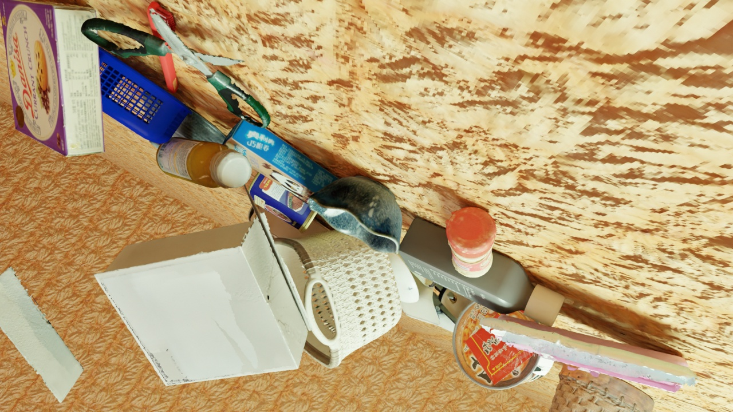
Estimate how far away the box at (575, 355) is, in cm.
56.5
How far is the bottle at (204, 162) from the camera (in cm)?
61.6
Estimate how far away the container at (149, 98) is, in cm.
61.5
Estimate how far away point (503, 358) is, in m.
0.675
